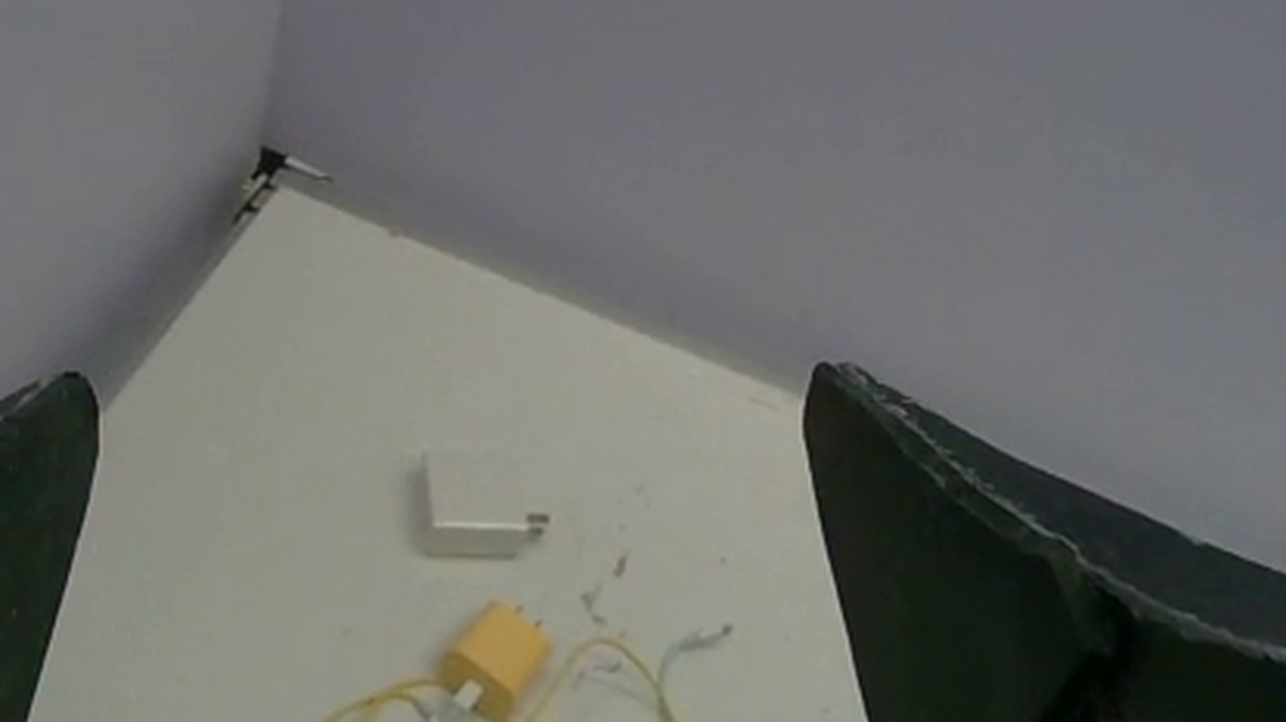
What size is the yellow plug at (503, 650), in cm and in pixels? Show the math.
True size: about 4.4 cm
Edges: (473, 689), (527, 621)
Size in the image = sqrt((527 - 473)^2 + (689 - 621)^2) = 87 px
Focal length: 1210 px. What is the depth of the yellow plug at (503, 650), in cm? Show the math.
Depth = focal length * true size / size in the image = 1210 * 4.4 / 87 = 61.2 cm
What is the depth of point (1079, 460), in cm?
86.2
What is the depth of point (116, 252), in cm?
71.4
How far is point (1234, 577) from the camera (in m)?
0.08
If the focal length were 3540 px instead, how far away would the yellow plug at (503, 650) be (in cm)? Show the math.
Depth = focal length * true size / size in the image = 3540 * 4.4 / 87 = 179.0 cm
